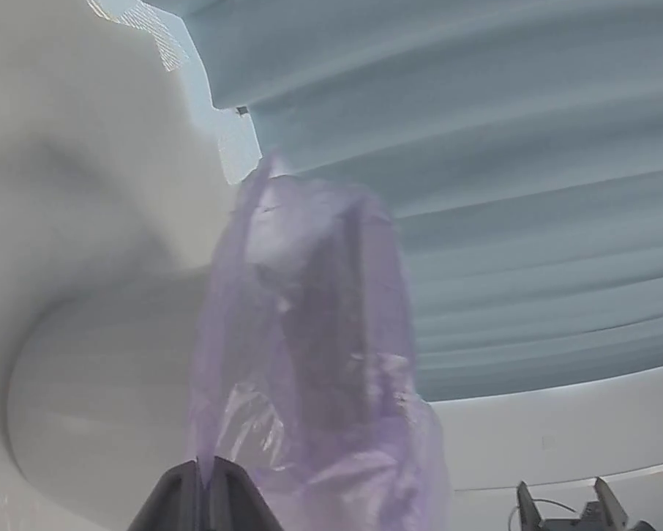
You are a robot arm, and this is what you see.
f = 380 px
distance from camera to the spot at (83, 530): 22.5 centimetres
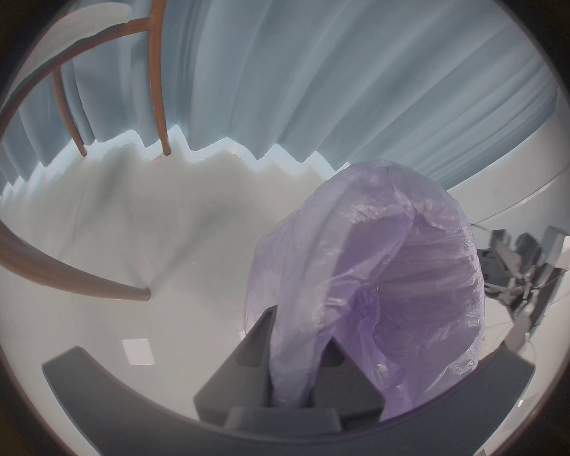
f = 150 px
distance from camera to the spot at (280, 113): 35.7 centimetres
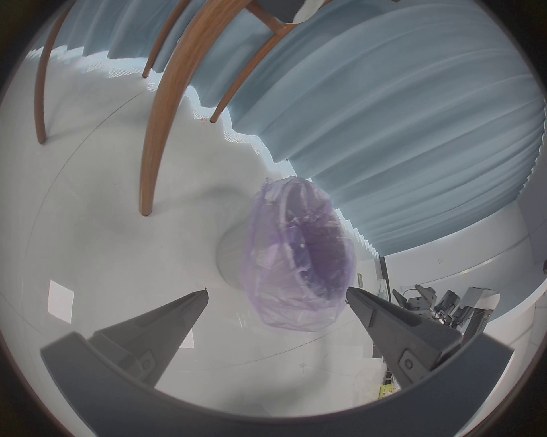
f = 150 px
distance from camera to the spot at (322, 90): 40.9 centimetres
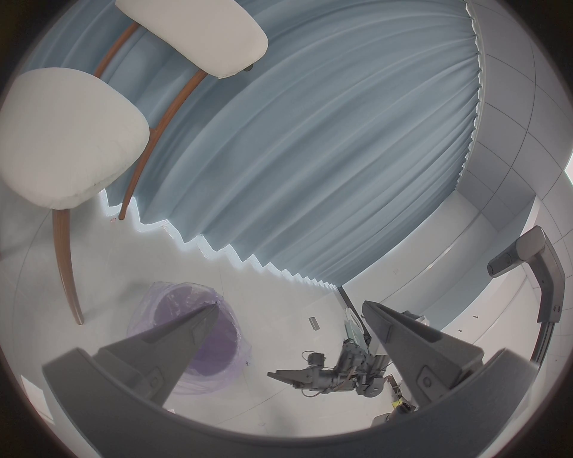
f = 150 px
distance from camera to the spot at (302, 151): 60.9 centimetres
